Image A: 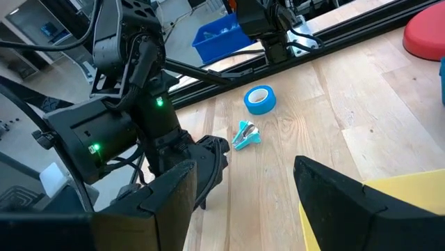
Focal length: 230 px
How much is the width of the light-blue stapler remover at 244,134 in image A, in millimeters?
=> About 50 millimeters
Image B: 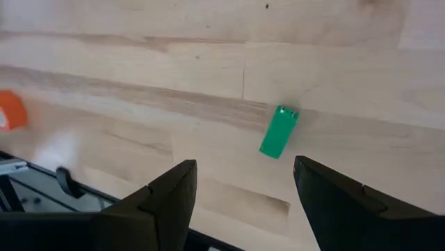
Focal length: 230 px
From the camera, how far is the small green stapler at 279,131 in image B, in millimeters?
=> About 167 millimeters
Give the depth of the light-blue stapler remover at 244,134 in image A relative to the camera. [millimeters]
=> About 414 millimeters
